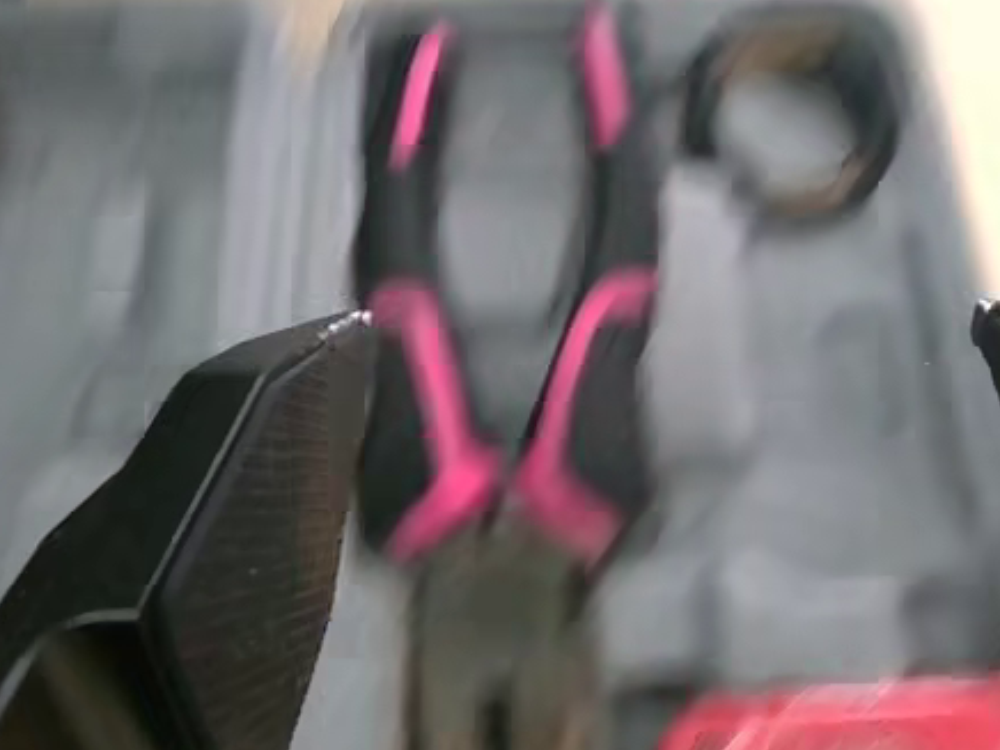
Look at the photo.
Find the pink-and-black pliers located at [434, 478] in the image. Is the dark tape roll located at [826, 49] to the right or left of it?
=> right
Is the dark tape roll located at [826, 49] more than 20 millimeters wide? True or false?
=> true
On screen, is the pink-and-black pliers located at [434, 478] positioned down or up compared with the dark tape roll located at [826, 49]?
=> down
